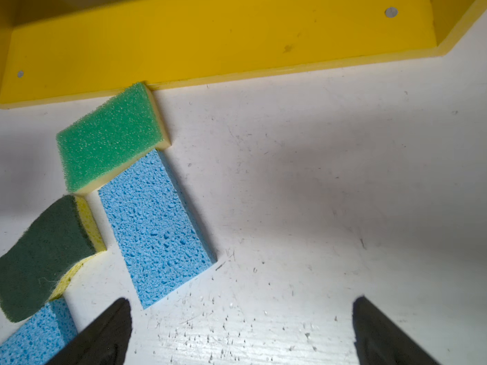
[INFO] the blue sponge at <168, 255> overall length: 118 mm
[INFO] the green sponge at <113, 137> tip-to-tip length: 118 mm
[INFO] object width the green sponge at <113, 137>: 72 mm
